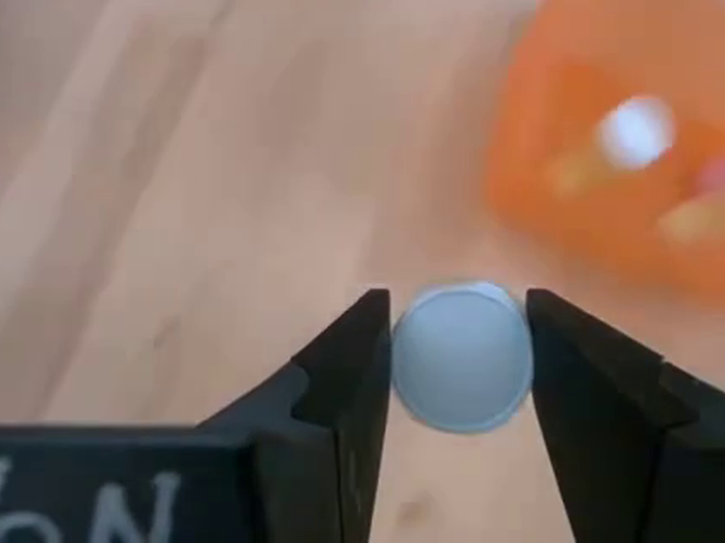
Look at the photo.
I'm curious how wide the white cap at (461, 338) is. -> 0.024 metres
Please report the distance between the lens and the white cap at (461, 338). -> 0.095 metres
